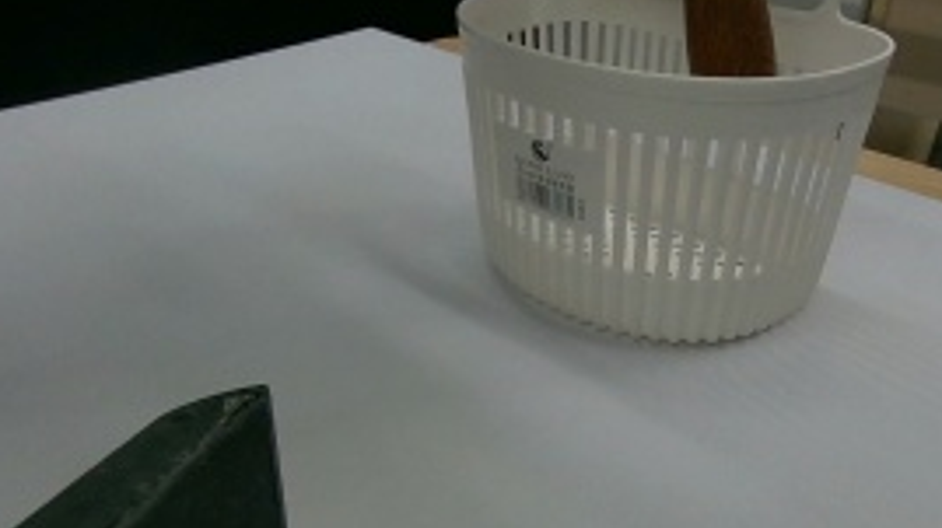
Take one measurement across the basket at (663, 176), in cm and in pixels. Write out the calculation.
True size ≈ 13.8 cm
Edge pixels: (473, 150), (858, 143)
Size in pixels = √((858 - 473)² + (150 - 143)²) = 385 px
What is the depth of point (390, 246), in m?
0.345
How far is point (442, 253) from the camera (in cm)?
34.2
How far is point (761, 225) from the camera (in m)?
0.260
